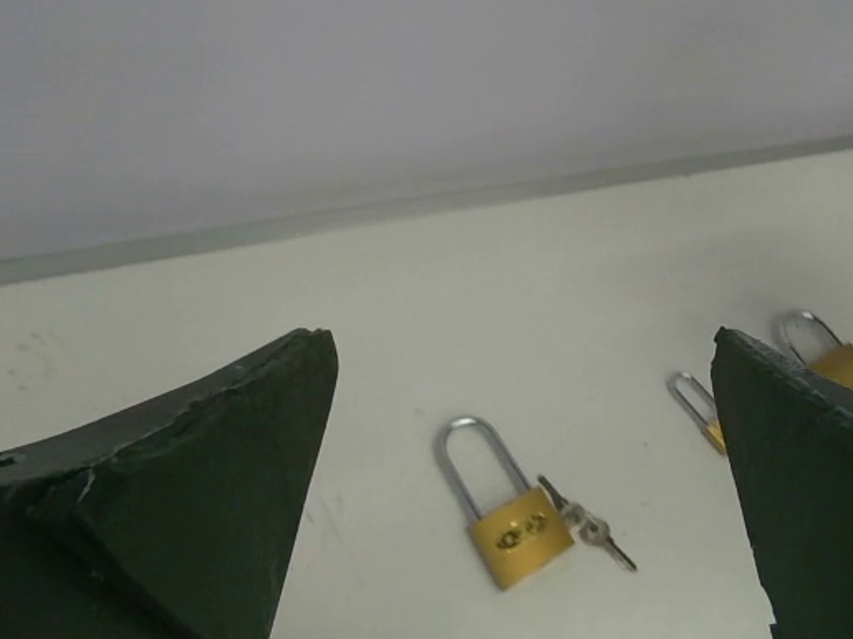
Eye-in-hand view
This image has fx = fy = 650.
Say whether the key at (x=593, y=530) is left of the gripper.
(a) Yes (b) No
(b) No
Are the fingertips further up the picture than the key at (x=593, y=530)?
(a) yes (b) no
(a) yes
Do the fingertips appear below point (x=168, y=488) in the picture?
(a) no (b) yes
(a) no
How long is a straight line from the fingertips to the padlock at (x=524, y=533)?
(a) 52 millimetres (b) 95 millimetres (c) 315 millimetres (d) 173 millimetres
(c) 315 millimetres
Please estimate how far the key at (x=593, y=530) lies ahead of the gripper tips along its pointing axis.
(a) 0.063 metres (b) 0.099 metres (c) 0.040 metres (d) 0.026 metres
(a) 0.063 metres
